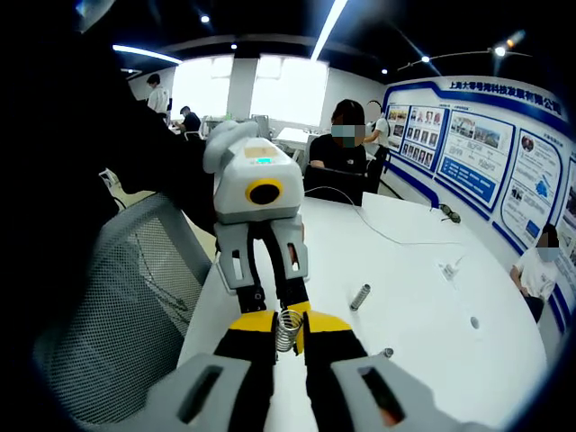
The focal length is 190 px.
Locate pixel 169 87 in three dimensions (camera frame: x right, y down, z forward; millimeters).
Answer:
(-3133, -3493, 3194)

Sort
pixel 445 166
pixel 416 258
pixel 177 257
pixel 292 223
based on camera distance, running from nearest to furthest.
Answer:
pixel 292 223
pixel 177 257
pixel 416 258
pixel 445 166

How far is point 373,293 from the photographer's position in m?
0.323

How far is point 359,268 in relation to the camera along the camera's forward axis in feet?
1.253

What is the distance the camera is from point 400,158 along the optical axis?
3125mm

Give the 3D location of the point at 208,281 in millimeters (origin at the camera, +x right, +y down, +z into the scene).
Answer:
(-143, 102, 297)

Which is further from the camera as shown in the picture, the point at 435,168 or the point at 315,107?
the point at 315,107

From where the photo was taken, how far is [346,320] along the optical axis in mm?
268

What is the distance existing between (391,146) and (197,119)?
4035mm

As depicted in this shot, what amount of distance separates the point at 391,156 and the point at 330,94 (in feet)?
6.672

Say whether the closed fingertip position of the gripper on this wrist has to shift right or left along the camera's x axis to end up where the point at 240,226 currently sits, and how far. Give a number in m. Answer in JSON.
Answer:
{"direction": "left", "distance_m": 0.049}

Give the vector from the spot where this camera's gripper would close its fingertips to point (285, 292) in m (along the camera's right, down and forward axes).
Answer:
(-0.008, -0.001, 0.030)

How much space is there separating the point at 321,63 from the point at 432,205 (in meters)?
3.923

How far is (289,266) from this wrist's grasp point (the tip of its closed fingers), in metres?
0.045

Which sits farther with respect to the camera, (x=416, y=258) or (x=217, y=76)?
(x=217, y=76)

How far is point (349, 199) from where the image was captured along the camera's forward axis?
657mm

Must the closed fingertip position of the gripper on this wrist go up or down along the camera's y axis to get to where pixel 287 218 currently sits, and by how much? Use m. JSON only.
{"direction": "up", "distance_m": 0.066}

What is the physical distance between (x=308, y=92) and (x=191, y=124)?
270.9 cm

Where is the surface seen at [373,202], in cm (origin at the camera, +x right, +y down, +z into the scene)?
(34.1, -8.5, 72.4)

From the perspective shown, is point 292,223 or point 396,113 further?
point 396,113

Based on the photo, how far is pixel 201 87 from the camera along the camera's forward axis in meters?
3.444

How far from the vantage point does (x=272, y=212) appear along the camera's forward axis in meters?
0.164

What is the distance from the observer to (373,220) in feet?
1.922

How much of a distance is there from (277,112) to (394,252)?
444.2 centimetres

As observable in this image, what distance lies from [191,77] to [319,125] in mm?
3580

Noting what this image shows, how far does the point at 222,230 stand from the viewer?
0.535 feet

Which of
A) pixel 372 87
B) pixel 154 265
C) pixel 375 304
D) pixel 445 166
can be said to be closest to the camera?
pixel 154 265
